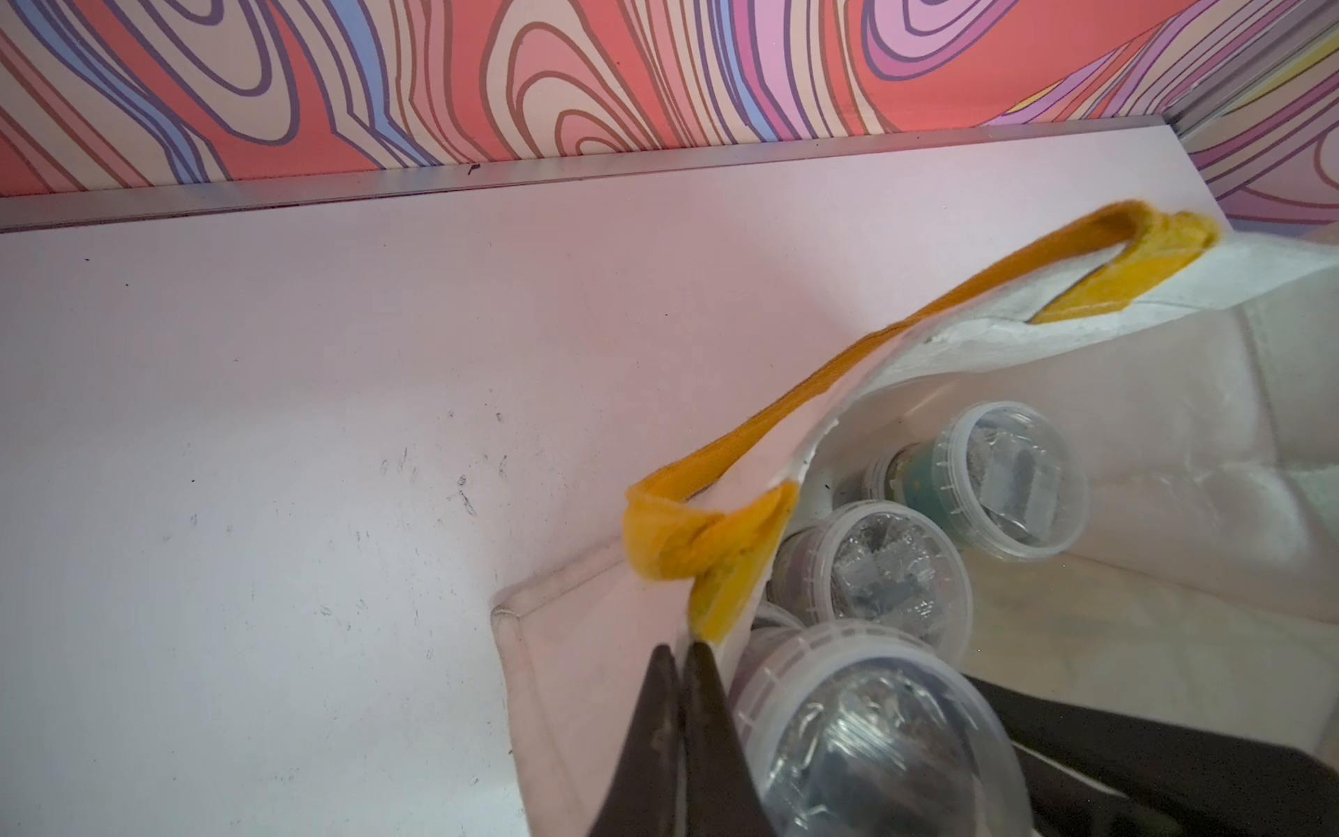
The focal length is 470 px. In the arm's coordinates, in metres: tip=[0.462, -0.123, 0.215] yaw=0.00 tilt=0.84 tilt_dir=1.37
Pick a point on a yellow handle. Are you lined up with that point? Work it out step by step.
Yellow handle: at (681, 542)
Spot straight below the gripper: (600, 620)
Error right in the picture ≈ 0.001 m
Error up in the picture ≈ 0.024 m
Picture right, in the arm's axes = (cos(yaw), sin(yaw)) = (cos(0.00), sin(0.00)) = (1.000, 0.000)
Picture up, in the arm's axes = (-sin(yaw), cos(yaw)) = (0.000, 1.000)
Move = error right × picture right + error up × picture up = 0.001 × (1.000, 0.000) + 0.024 × (0.000, 1.000) = (0.001, 0.024) m
Target = tip + move = (0.462, -0.123) + (0.001, 0.024) = (0.463, -0.099) m
Distance to move = √(0.001² + 0.024²) = 0.024 m
Lined up (within 0.02 m)? 0.024 ≥ 0.02, so no
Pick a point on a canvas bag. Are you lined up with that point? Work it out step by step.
Canvas bag: at (1151, 323)
Spot straight below the gripper: (600, 620)
Error right in the picture ≈ 0.190 m
Error up in the picture ≈ 0.103 m
Picture right, in the arm's axes = (cos(yaw), sin(yaw)) = (cos(0.00), sin(0.00)) = (1.000, 0.000)
Picture up, in the arm's axes = (-sin(yaw), cos(yaw)) = (0.000, 1.000)
Move = error right × picture right + error up × picture up = 0.190 × (1.000, 0.000) + 0.103 × (0.000, 1.000) = (0.190, 0.103) m
Target = tip + move = (0.462, -0.123) + (0.190, 0.103) = (0.652, -0.020) m
Distance to move = √(0.190² + 0.103²) = 0.216 m
Lined up (within 0.02 m)? 0.216 ≥ 0.02, so no
